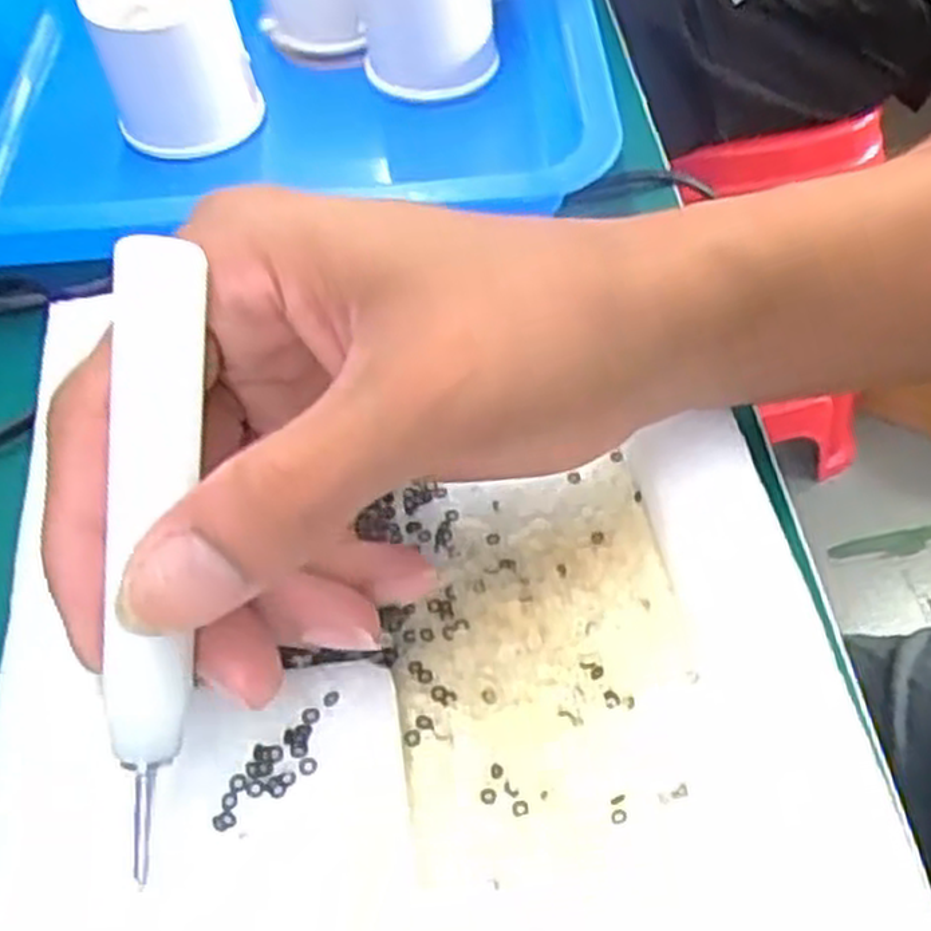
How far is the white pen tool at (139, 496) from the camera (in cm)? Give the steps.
Edge pixels: (164, 237), (143, 887)
True size across the line of sight ≈ 12.0 cm
Size in the image = √((164 − 143)² + (887 − 237)²) = 650 px
Focal length ≈ 1020 px
Distance from the camera = focal length × true size / size in the image = 1020 × 12.0 / 650 = 18.8 cm
